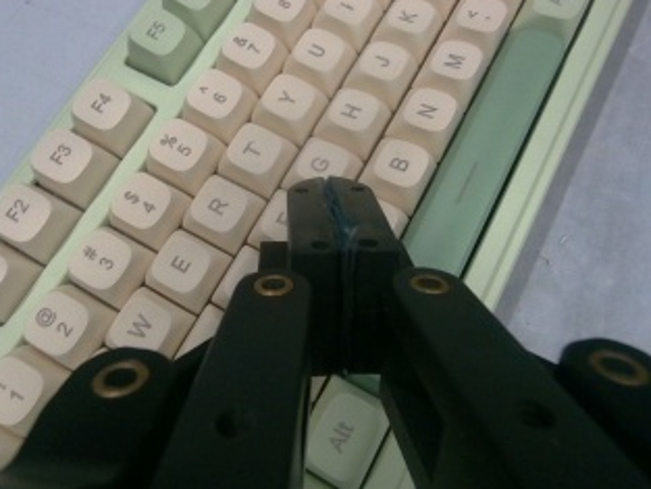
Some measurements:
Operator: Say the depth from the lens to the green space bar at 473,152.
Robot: Somewhere near 12.5cm.
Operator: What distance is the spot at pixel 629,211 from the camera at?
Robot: The depth is 14.7cm.
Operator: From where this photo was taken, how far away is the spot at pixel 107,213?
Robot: Somewhere near 12.4cm.
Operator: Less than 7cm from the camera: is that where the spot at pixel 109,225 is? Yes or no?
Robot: No
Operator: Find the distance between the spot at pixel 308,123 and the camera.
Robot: 13.2cm from the camera.
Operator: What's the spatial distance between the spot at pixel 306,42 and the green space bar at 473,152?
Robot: Just about 5.9cm.
